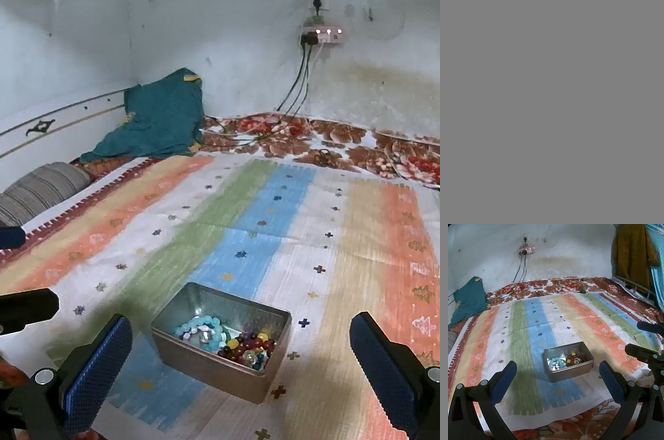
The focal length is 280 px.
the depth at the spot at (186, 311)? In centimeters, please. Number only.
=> 36.3
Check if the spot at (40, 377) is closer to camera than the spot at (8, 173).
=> yep
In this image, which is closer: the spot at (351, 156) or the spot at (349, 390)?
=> spot at (349, 390)
